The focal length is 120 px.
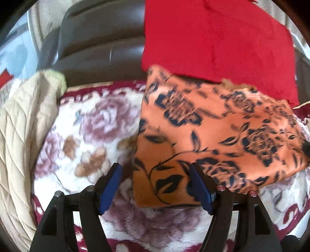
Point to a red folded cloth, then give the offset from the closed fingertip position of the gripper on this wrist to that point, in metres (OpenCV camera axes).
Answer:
(217, 42), offset (0.212, -0.342, 0.143)

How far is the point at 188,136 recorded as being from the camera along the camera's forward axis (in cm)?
15.6

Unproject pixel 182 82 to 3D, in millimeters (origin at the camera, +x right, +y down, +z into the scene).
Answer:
(59, -107, 228)

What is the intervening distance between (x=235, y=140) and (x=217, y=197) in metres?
0.123

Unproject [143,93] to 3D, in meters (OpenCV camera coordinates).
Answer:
(-0.028, -0.095, 0.268)

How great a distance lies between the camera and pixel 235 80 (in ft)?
1.035

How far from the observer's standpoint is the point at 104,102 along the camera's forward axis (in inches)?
10.45

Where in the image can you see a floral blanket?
(87,124)

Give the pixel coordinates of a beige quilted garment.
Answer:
(23, 132)

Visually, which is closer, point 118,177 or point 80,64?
point 118,177

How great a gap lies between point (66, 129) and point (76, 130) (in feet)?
0.124

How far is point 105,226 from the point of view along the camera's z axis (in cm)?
11.2

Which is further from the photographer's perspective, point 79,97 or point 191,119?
point 79,97

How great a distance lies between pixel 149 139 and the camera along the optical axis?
147mm

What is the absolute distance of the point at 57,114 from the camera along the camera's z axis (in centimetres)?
25.9

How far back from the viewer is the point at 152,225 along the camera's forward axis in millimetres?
115

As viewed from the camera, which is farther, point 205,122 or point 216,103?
point 216,103

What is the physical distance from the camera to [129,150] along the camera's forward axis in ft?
0.593

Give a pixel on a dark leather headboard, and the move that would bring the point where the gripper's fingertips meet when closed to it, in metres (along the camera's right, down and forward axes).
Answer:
(101, 48), offset (-0.188, -0.330, 0.175)

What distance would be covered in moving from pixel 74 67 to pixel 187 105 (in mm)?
434

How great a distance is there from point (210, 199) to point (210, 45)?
0.425m
